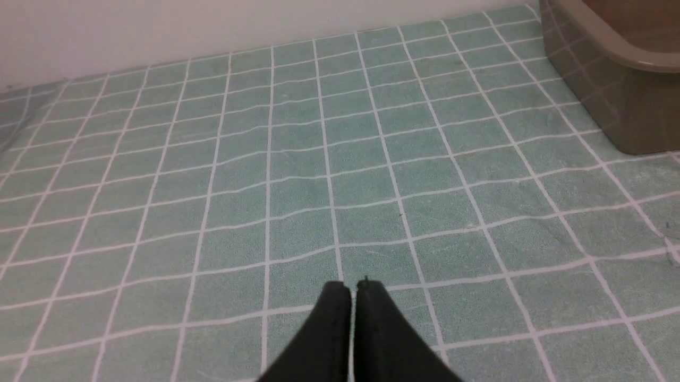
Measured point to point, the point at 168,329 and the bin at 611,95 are 32.4 cm apart.
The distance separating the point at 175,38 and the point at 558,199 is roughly 44.6 cm.
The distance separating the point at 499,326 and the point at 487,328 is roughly 0.7 cm.
